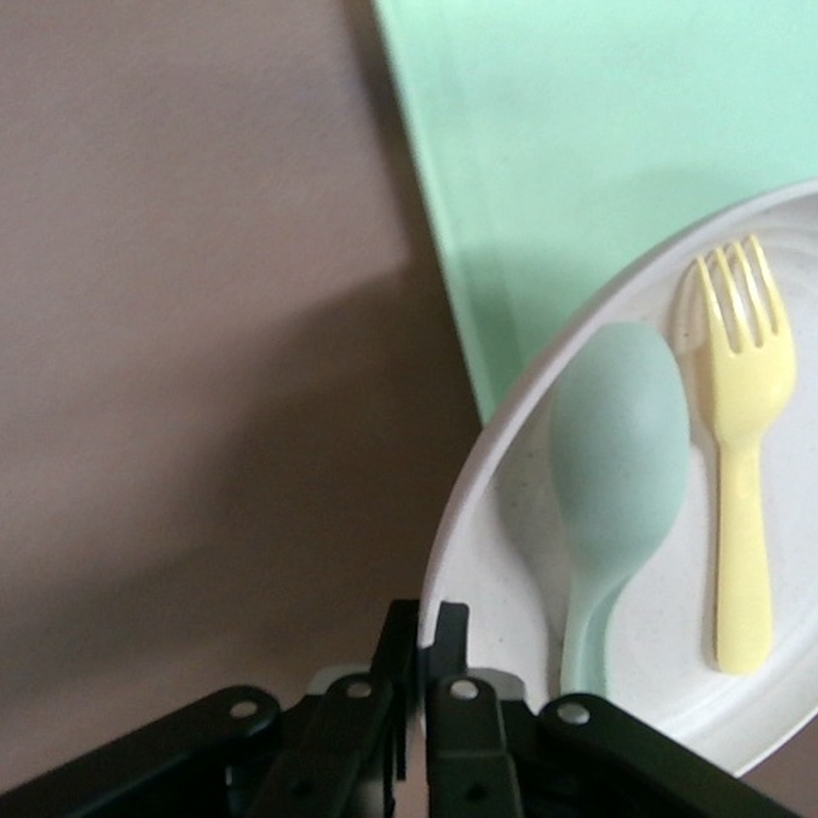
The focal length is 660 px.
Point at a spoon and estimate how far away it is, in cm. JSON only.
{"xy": [621, 438], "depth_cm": 15.0}
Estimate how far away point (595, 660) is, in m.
0.181
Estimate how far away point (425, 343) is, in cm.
22.2
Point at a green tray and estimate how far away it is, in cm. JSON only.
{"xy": [578, 128], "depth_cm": 21.9}
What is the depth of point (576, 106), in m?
0.216
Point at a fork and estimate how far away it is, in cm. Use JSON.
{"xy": [754, 362], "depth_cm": 16.7}
